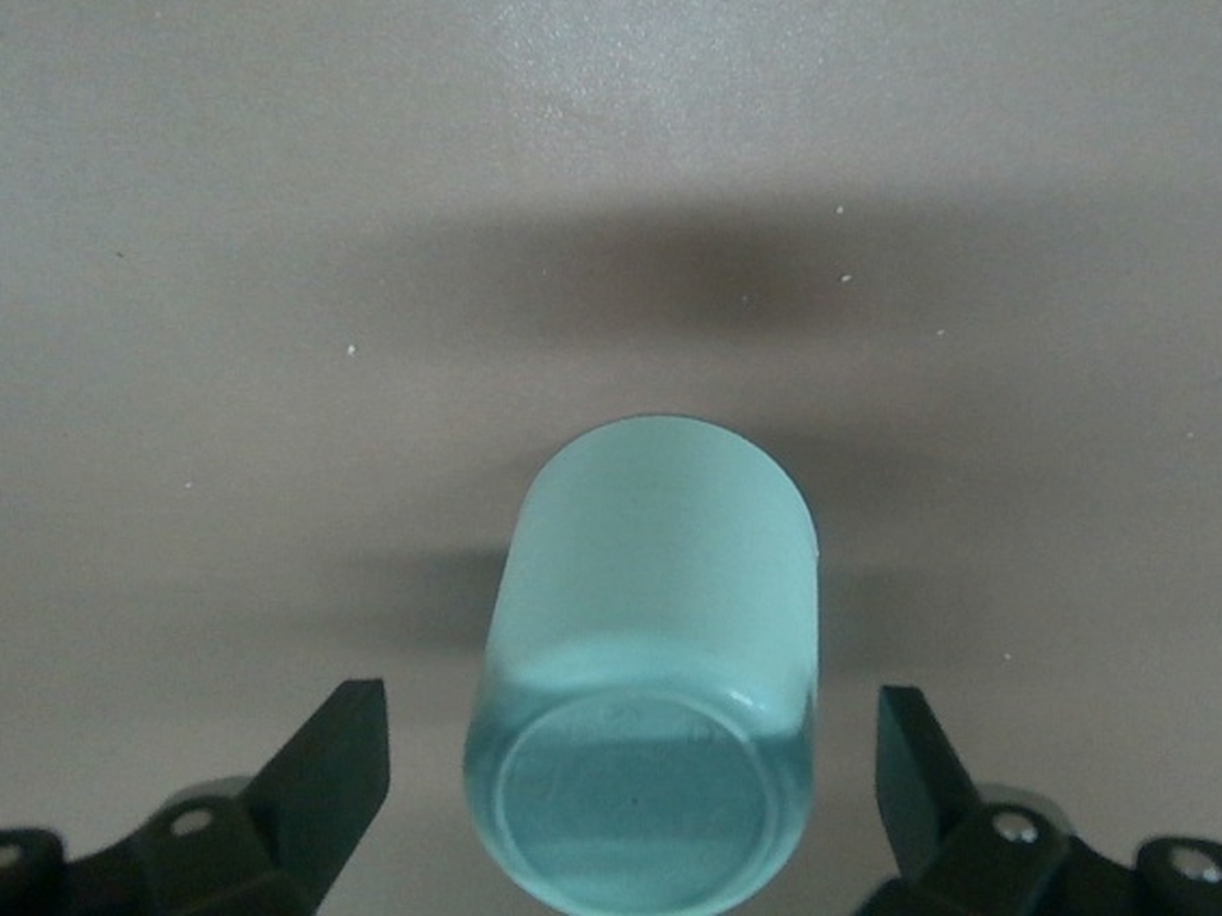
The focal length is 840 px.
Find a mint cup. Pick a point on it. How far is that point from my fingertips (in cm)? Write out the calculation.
Where the fingertips would meet: at (640, 705), depth ~ 16.4 cm
Mint cup: at (647, 712), depth ~ 12.3 cm
Ahead = object depth - fingertip depth = 12.3 - 16.4 = -4.1 cm
Right of the fingertips ~ 0.4 cm
Down from the fingertips ~ -1.4 cm
Total distance = sqrt(ahead**2 + right**2 + down**2) = sqrt((-4.1)**2 + 0.4**2 + (-1.4)**2) = 4.4 cm
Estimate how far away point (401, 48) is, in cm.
17.5
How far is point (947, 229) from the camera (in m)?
0.181
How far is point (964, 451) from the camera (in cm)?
19.6
